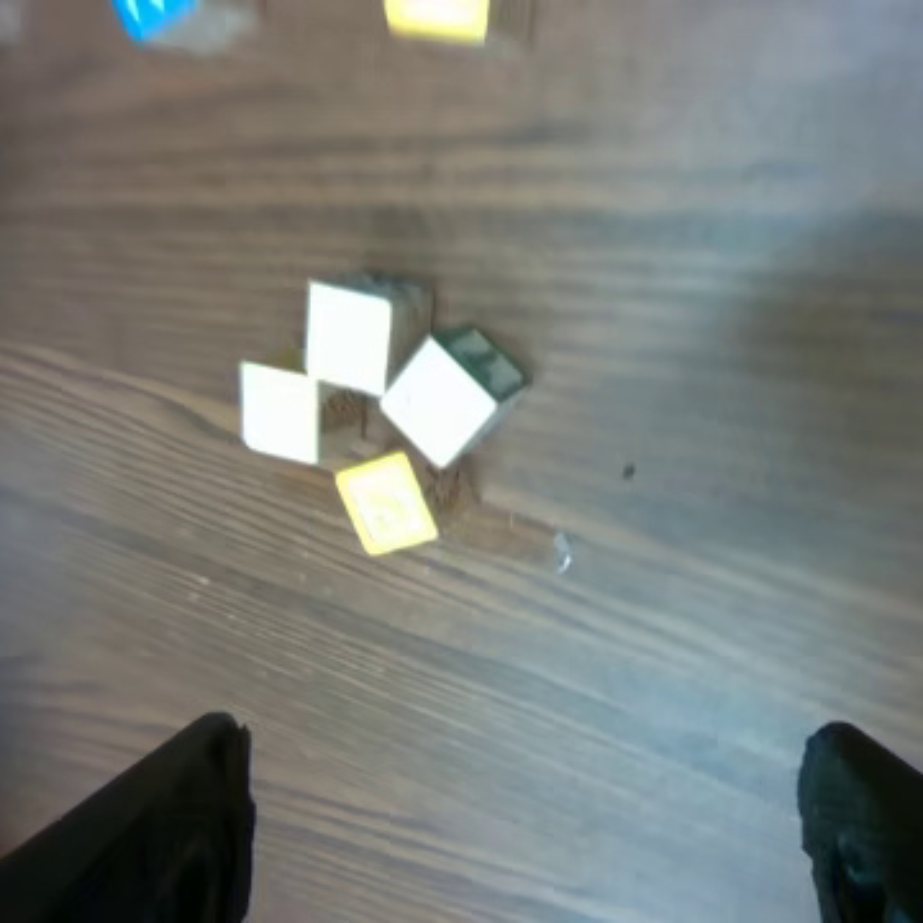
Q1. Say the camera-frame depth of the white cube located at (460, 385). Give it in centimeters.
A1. 25.1 centimeters

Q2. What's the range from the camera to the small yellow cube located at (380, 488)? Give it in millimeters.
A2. 273 millimeters

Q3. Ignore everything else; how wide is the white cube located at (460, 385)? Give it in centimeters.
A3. 4.0 centimeters

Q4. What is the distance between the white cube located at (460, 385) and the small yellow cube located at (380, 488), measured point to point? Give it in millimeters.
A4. 48 millimeters

